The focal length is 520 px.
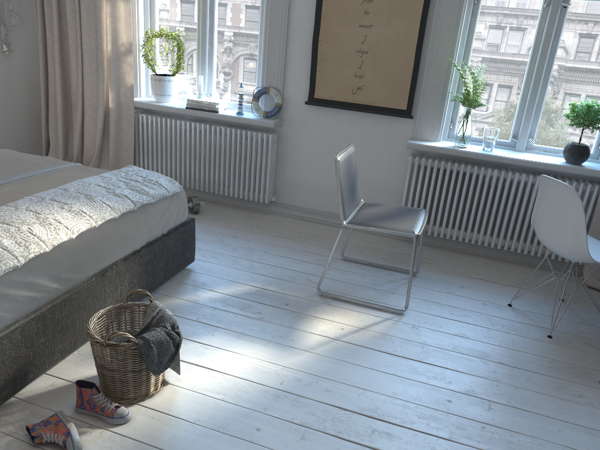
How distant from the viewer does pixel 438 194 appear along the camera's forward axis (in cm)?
360

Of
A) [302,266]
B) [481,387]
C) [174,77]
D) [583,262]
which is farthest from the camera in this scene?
[174,77]

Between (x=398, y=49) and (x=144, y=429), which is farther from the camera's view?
(x=398, y=49)

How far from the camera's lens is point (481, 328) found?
2781 mm

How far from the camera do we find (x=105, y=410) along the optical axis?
1915mm

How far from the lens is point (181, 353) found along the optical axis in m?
2.34

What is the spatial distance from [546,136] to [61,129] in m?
3.67

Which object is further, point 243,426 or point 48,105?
point 48,105

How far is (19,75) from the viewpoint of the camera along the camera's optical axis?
431 cm

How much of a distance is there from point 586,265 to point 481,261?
2.12ft

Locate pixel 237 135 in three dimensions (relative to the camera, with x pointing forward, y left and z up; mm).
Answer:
(3940, 473, 750)

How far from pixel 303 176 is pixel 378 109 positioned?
2.55 feet

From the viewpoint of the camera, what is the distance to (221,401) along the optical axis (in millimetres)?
2072

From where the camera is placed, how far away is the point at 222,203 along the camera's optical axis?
4.28 meters

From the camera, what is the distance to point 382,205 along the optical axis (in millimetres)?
3153

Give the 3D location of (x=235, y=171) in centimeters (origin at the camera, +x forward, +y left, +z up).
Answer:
(409, 51, 50)

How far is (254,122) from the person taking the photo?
3.81 metres

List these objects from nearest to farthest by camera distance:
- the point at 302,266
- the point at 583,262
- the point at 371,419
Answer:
the point at 371,419 → the point at 583,262 → the point at 302,266

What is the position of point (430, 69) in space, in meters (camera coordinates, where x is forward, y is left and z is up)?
(3.46, -0.87, 1.10)

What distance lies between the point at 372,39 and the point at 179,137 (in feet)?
5.46

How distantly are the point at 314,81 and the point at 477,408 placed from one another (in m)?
2.49

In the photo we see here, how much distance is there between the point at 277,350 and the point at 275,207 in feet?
6.22

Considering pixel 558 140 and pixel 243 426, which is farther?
pixel 558 140
